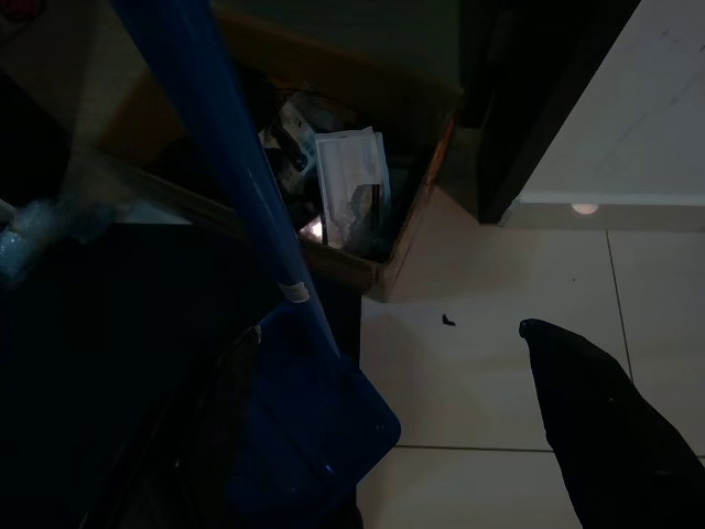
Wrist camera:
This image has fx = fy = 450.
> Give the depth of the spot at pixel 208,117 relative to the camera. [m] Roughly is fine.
About 0.11 m
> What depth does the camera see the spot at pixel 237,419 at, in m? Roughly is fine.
About 0.09 m
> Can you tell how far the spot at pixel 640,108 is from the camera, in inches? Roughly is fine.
About 19 in
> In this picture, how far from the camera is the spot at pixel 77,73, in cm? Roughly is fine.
About 92 cm
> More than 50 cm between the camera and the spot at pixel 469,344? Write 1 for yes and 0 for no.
1
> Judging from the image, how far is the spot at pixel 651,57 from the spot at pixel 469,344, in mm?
About 432 mm
